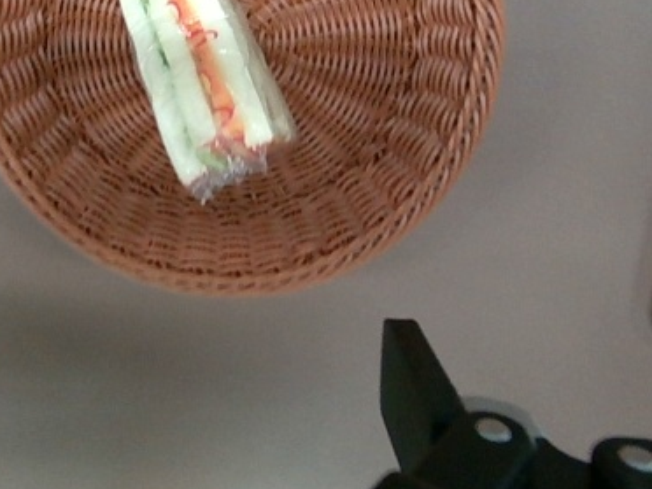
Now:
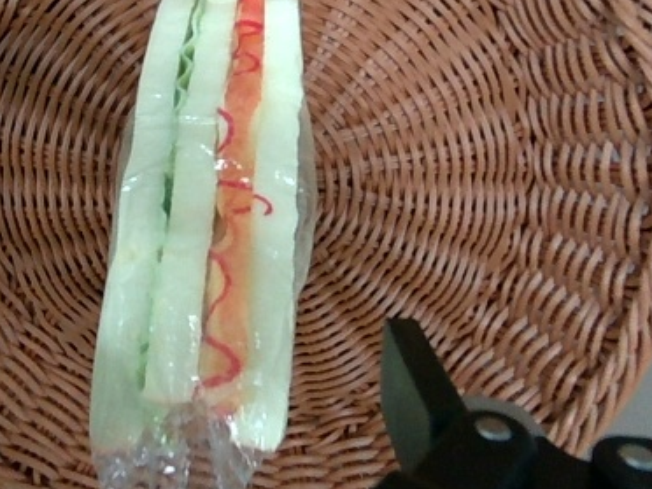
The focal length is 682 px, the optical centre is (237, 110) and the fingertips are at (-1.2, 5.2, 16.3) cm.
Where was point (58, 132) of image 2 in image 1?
[107, 76]
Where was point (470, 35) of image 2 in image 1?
out of view
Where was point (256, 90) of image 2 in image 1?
out of view
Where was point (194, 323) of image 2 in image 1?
[204, 106]
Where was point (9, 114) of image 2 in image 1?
[75, 83]
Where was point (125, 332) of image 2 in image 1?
[172, 125]
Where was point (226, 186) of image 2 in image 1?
[190, 37]
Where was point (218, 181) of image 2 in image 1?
[185, 37]
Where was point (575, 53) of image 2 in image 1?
out of view
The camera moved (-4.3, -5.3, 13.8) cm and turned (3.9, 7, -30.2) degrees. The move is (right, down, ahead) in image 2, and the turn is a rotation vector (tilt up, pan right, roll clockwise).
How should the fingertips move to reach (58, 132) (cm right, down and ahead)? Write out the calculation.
Match in image 1: (107, 76)
Lens distortion: small
With the camera's turn undone = (107, 76) rotated by (-3.9, -7, 30.2) degrees = (47, 36)
Parallax in y = 36 - 132 = -96 px
Pixels from centre = 36 - 110 = -74 px
Depth = (focal length × move down - pixels from centre × move ahead) / parallax = (682 × (-5.3) - (-74) × 13.8) / (-96) = (-3614.6 - (-1021.2)) / (-96) = -2593.4 / (-96) = 27.0 cm
Right of the camera = (x - centre x) × depth / focal length = (58 - 237) × 27.0 / 682 = -7.1 cm
Down from the camera = (y - centre y) × depth / focal length = (132 - 110) × 27.0 / 682 = 0.9 cm
Offset = (right, down, depth) - fingertips = (-7.1, 0.9, 27.0) - (-1.2, 5.2, 16.3) = (-5.9, -4.3, 10.7) cm
Between the fingers? no
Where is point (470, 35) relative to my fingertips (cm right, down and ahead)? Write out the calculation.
Match in image 1: out of view, so can't triangulate
Depth ≈ 25.3 cm
Right of the camera = (x - centre x) × depth / focal length = (470 - 237) × 25.3 / 682 = 8.6 cm
Down from the camera = (y - centre y) × depth / focal length = (35 - 110) × 25.3 / 682 = -2.8 cm
Offset = (right, down, depth) - fingertips = (8.6, -2.8, 25.3) - (-1.2, 5.2, 16.3) = (9.8, -8.0, 9.0) cm
Between the fingers? no
